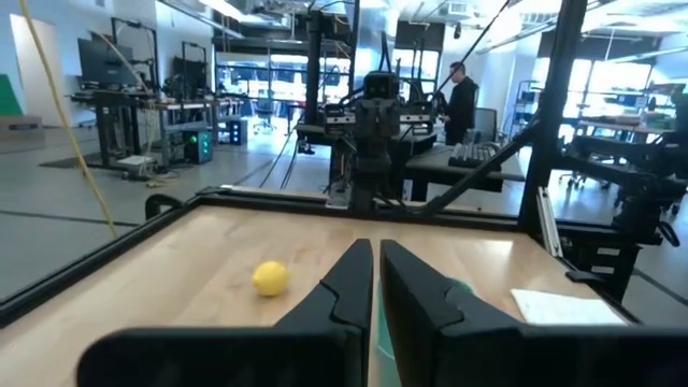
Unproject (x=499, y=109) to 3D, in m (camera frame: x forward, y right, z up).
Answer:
(4.844, 2.134, 1.230)

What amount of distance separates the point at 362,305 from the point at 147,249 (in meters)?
0.57

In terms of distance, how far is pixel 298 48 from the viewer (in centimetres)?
477.7

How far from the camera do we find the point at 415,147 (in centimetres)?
122.4

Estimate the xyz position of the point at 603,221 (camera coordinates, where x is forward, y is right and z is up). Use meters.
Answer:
(0.785, 0.585, -0.057)

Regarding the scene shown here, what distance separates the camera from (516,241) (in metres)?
0.69

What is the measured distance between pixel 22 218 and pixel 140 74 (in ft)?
6.08

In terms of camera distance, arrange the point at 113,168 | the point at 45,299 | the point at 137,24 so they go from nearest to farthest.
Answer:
the point at 45,299, the point at 113,168, the point at 137,24

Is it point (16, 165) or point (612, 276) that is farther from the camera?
point (16, 165)

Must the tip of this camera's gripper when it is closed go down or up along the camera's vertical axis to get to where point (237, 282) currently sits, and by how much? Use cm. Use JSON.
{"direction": "down", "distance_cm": 9.6}

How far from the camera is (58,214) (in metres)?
2.60

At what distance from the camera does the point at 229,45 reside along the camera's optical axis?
4.92 meters

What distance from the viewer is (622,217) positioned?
29.57 inches

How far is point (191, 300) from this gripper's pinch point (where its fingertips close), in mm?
384

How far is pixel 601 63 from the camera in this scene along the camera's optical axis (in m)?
4.51

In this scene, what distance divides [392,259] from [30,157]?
5699 mm

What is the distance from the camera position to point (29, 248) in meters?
2.09

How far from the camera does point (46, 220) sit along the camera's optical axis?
8.150 feet

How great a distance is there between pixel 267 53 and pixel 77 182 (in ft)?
9.25

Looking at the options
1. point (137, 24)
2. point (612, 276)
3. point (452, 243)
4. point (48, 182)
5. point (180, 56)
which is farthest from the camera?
point (180, 56)

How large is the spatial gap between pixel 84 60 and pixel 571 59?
13.730 ft

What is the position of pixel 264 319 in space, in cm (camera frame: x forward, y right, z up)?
(39.6, -9.3, -14.0)

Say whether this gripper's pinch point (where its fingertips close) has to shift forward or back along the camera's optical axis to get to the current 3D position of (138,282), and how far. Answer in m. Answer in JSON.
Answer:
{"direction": "forward", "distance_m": 0.343}

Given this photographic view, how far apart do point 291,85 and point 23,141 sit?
379.2cm

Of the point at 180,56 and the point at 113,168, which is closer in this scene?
the point at 113,168

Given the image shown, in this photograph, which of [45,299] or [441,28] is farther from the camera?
[441,28]

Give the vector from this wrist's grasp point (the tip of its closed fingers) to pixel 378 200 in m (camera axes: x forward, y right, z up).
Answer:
(0.664, 0.061, 0.011)
